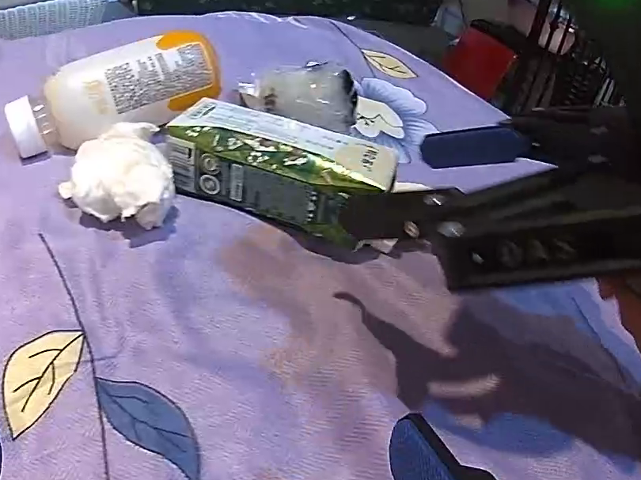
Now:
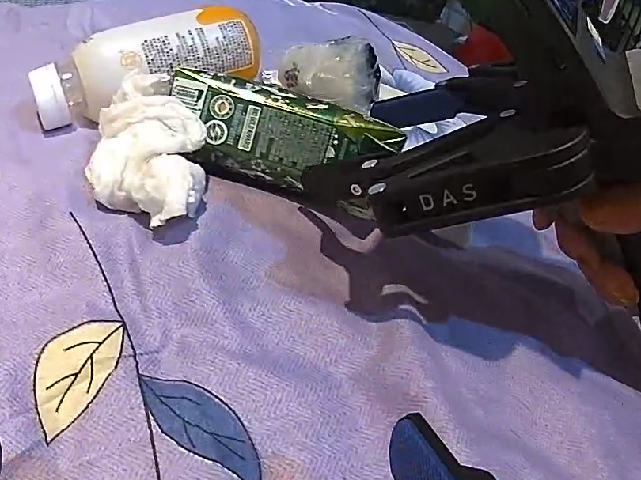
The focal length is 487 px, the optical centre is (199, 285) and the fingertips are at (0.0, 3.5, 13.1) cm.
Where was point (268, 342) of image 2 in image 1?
[215, 346]
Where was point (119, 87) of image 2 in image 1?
[86, 115]
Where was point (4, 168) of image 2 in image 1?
out of view
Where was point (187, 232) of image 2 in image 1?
[147, 248]
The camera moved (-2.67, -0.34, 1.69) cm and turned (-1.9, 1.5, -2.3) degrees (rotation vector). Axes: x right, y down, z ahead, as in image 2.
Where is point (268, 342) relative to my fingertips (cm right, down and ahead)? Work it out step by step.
In image 1: (215, 346)
Lens distortion: small
With the camera's turn undone = (215, 346) rotated by (1.9, -1.5, 2.3) degrees = (200, 330)
Disparity in x = 200 - 268 = -68 px
Pixels from centre = 200 - 199 = 1 px
Depth = (focal length * move right - pixels from centre * move ahead) / disparity = (487 * (-2.67) - 1 * 1.69) / (-68) = (-1300.29 - 1.69) / (-68) = -1301.98 / (-68) = 19.1 cm
Right of the camera = (x - centre x) * depth / focal length = (268 - 199) * 19.1 / 487 = 2.7 cm
Down from the camera = (y - centre y) * depth / focal length = (342 - 285) * 19.1 / 487 = 2.2 cm
From the fingertips = (right, down, depth) - fingertips = (2.7, 2.2, 19.1) - (0.0, 3.5, 13.1) = (2.7, -1.3, 6.0) cm
Between the fingers? no
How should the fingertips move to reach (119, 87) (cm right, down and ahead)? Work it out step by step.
In image 1: (86, 115)
Lens distortion: significant, but it mostly cancels in the depth
With the camera's turn undone = (86, 115) rotated by (1.9, -1.5, 2.3) degrees = (78, 91)
Disparity in x = 78 - 119 = -41 px
Pixels from centre = 78 - 199 = -121 px
Depth = (focal length * move right - pixels from centre * move ahead) / disparity = (487 * (-2.67) - (-121) * 1.69) / (-41) = (-1300.29 - (-204.49)) / (-41) = -1095.8 / (-41) = 26.7 cm
Right of the camera ≈ -4.7 cm
Down from the camera ≈ -11.7 cm
From the fingertips = (right, down, depth) - fingertips = (-4.7, -11.7, 26.7) - (0.0, 3.5, 13.1) = (-4.7, -15.2, 13.6) cm
Between the fingers? no
